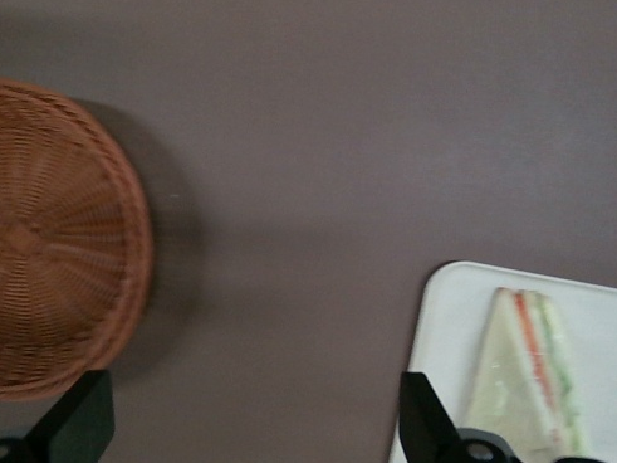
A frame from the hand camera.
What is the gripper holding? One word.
Nothing
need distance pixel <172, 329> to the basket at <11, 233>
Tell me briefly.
Somewhere around 185mm.
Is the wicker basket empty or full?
It looks empty
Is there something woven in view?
Yes, there is a round brown wicker basket on the left.
